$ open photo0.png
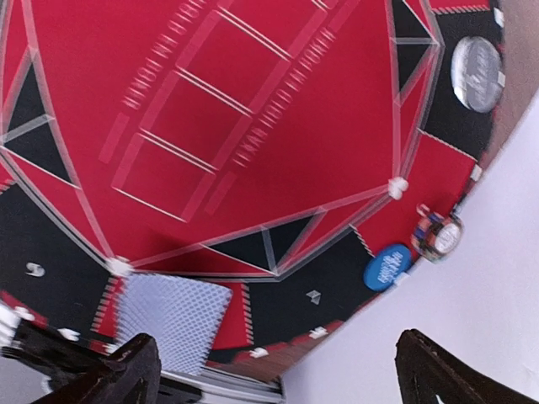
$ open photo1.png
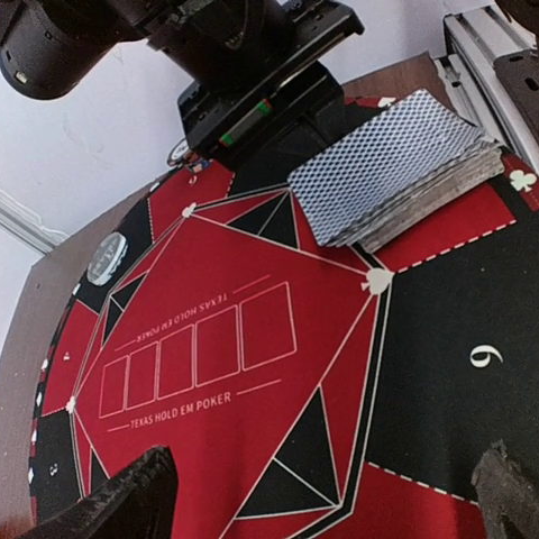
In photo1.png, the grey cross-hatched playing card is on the right.
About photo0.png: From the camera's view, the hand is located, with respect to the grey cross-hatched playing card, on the right.
